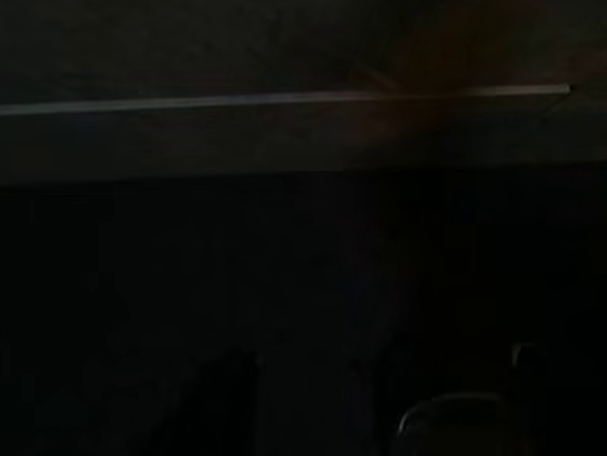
The distance between the lens and point column 572, row 115 is 391 mm.
The distance of point column 572, row 115 from point column 271, row 364 is about 365 mm.
The distance from the camera to point column 354, row 184 is 628 mm.
Seen from the camera, point column 241, row 295 lies at a depth of 624 mm.
Between point column 90, row 310 and point column 293, row 204, the distance is 218 mm.
The camera sees point column 90, row 310 at a depth of 623 mm.
